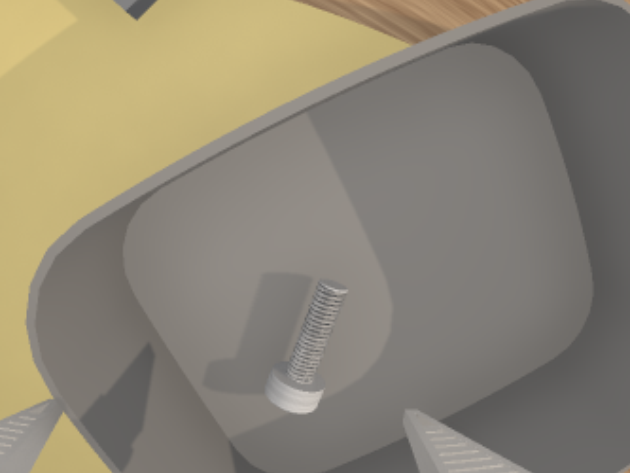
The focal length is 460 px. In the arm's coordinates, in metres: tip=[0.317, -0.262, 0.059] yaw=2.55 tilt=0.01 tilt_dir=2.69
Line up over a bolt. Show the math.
Bolt: at (297, 377)
Going straight down, the gripper lands at: (240, 323)
Offset right in the image ≈ 0.024 m
Offset up in the image ≈ -0.016 m
Image right, in the arm's axes = (cos(yaw), sin(yaw)) = (cos(2.55), sin(2.55)) = (-0.830, 0.558)
Image up, in the arm's axes = (-sin(yaw), cos(yaw)) = (-0.558, -0.830)
Move = offset right × image right + offset up × image up = 0.024 × (-0.830, 0.558) + (-0.016) × (-0.558, -0.830) = (-0.011, 0.027) m
Goal = tip + move = (0.317, -0.262) + (-0.011, 0.027) = (0.306, -0.235) m
Distance to move = √((-0.011)² + 0.027²) = 0.029 m
Lined up before moving (within 0.02 m)? 0.029 ≥ 0.02, so no
